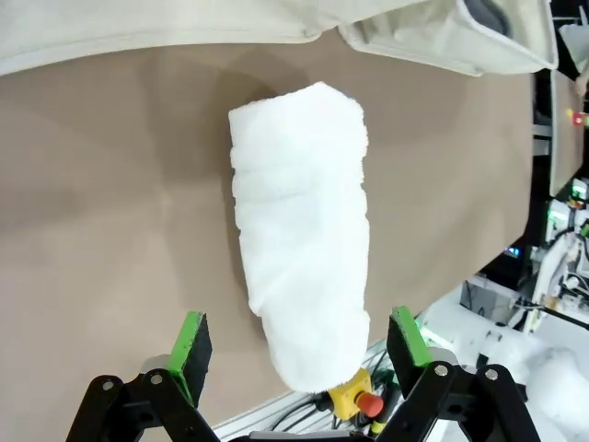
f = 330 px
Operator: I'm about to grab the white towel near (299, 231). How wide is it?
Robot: 84 millimetres
